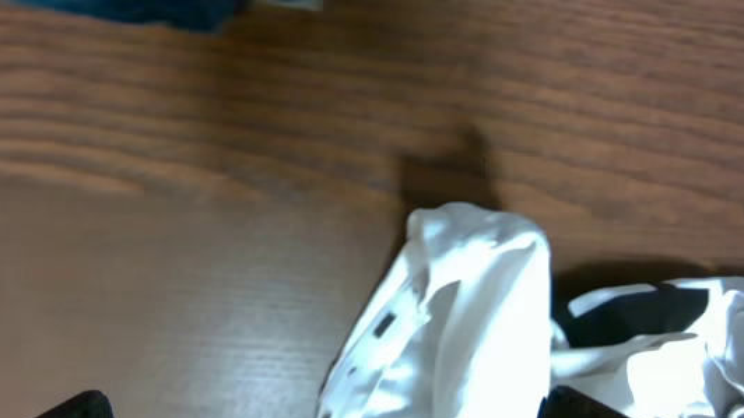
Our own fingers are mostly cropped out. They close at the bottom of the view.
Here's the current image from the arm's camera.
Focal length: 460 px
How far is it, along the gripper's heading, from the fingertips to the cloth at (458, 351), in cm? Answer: About 8.5 cm
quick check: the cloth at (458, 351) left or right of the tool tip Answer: Right
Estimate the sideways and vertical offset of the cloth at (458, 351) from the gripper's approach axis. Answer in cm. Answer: 5.7 cm right / 5.1 cm down
